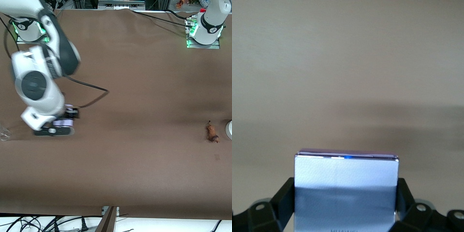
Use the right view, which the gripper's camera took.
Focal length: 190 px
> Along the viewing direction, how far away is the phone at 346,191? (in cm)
I'd estimate 13.2 cm.
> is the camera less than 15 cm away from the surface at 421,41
No.
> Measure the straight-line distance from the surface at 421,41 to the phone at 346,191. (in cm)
approx 34.6 cm
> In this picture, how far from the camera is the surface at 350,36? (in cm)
36.8 cm from the camera.
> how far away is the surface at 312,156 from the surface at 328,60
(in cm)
About 28.4 cm.
